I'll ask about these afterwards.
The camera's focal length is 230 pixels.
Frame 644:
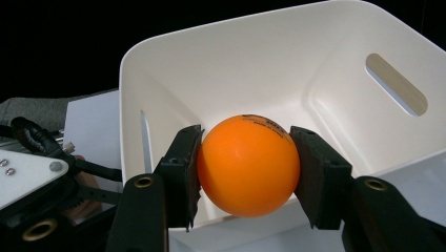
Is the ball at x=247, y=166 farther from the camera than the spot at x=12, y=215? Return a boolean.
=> False
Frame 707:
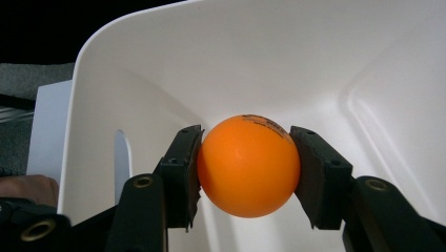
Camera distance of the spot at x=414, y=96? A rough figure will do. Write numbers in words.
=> Twenty-one centimetres.
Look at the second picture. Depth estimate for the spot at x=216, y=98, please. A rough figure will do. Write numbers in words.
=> Twenty-two centimetres.
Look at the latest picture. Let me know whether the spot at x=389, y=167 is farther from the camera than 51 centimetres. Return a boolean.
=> False
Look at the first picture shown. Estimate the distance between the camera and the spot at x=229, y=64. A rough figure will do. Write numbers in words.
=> Twenty-seven centimetres.
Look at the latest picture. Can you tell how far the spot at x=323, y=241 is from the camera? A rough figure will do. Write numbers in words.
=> Twenty-one centimetres.
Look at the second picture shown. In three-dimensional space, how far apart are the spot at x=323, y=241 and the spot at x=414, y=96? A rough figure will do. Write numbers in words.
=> Sixteen centimetres.
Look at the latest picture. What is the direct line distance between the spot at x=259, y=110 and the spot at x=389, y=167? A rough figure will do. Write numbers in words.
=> Fourteen centimetres.
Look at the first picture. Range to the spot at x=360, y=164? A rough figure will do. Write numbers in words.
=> Twenty-eight centimetres.
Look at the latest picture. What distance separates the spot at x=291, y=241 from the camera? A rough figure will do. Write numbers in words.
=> Twenty-one centimetres.
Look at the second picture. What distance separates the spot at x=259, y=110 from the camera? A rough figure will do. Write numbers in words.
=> Twenty-five centimetres.
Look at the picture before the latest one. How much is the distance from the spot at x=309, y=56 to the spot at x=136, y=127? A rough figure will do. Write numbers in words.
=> Twenty-three centimetres.
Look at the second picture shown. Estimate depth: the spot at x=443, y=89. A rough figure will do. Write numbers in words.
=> Eighteen centimetres.
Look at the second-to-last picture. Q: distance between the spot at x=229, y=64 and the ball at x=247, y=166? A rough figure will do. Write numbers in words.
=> Twenty-two centimetres.
